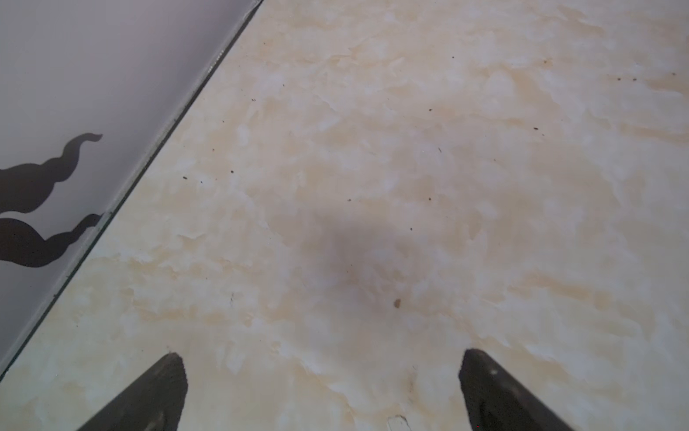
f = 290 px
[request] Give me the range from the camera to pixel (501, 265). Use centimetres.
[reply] 22.1
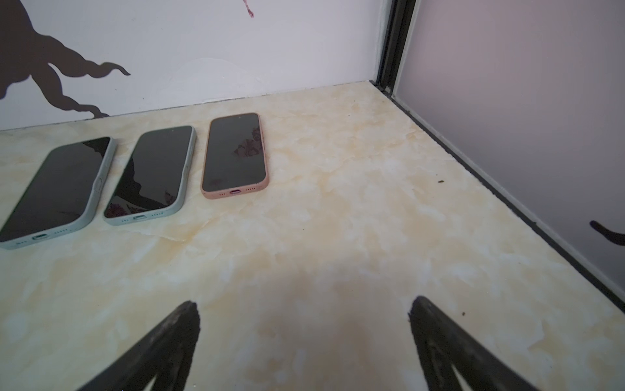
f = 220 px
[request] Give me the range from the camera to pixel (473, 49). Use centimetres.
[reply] 29.2
